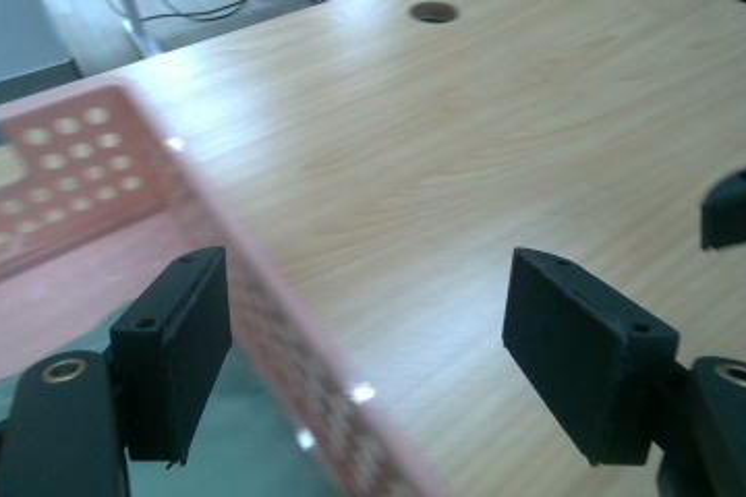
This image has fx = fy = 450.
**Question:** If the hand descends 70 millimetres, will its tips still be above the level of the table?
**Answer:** yes

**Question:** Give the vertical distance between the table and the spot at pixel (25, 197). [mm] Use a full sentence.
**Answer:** Measured up from the table, the spot at pixel (25, 197) is at 40 millimetres.

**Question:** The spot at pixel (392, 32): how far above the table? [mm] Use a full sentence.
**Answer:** Measured up from the table, the spot at pixel (392, 32) is at 0 millimetres.

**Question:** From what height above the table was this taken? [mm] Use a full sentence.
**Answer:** The lens's height over the table is 205 millimetres.

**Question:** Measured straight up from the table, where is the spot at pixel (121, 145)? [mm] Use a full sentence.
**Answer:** Relative to the table, the height of the spot at pixel (121, 145) is 48 millimetres.

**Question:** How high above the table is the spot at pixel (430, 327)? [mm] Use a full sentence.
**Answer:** Relative to the table, the height of the spot at pixel (430, 327) is 0 millimetres.

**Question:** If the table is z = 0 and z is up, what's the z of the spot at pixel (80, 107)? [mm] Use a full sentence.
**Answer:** Relative to the table, the height of the spot at pixel (80, 107) is 75 millimetres.

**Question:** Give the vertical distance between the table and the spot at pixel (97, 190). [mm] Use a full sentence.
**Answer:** Measured up from the table, the spot at pixel (97, 190) is at 27 millimetres.

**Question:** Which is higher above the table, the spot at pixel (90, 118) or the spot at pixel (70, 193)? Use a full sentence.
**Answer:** The one that's higher is the spot at pixel (90, 118).

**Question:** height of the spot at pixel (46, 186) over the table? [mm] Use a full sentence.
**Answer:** Relative to the table, the height of the spot at pixel (46, 186) is 41 millimetres.

